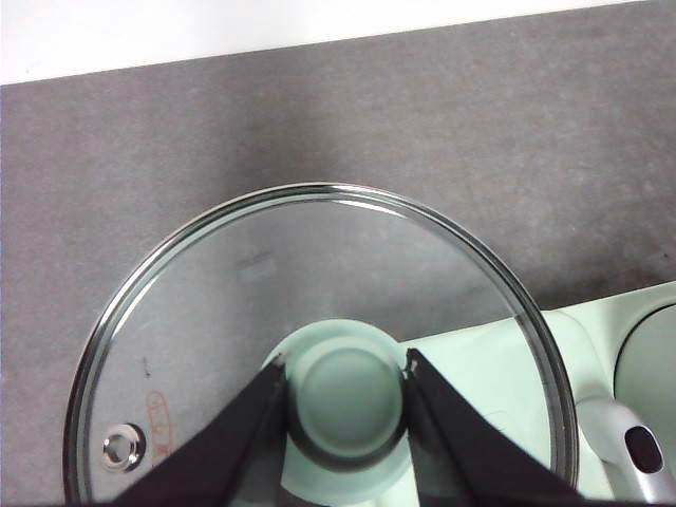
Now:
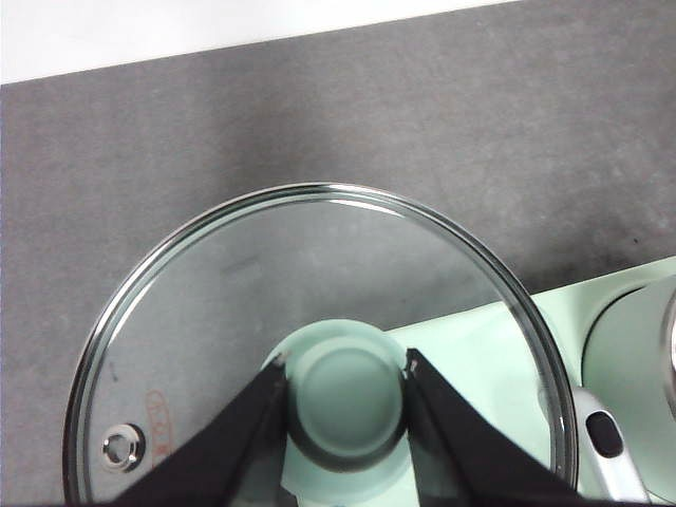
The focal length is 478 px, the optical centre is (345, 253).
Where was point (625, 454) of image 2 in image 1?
[665, 470]
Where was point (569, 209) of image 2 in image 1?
[600, 222]
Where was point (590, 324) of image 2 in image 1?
[623, 340]
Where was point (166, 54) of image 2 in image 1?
[203, 55]
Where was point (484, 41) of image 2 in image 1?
[517, 52]
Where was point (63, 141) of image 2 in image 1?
[101, 137]
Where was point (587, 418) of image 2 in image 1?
[626, 433]
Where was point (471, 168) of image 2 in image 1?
[503, 177]
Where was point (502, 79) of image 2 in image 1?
[535, 90]
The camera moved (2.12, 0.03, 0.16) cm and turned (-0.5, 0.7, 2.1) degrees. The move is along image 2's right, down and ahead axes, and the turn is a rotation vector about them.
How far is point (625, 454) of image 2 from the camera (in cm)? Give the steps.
Same point in image 1: (665, 470)
Lens distortion: small
Corrected for the turn = (665, 470) rotated by (0.5, -0.7, -2.1) degrees = (663, 452)
Shift in x = 663 - 625 = 38 px
Pixels from centre = 663 - 345 = 318 px
Depth = (focal length · move right - pixels from centre · move ahead) / shift = (478 · 2.12 - 318 · 0.16) / 38 = (1013.36 - 50.88) / 38 = 962.48 / 38 = 25.3 cm
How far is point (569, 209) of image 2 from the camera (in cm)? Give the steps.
Same point in image 1: (600, 222)
Lens distortion: small
Corrected for the turn = (600, 222) rotated by (0.5, -0.7, -2.1) degrees = (591, 209)
Shift in x = 591 - 569 = 22 px
Pixels from centre = 591 - 345 = 246 px
Depth = (focal length · move right - pixels from centre · move ahead) / shift = (478 · 2.12 - 246 · 0.16) / 22 = (1013.36 - 39.36) / 22 = 974 / 22 = 44.3 cm
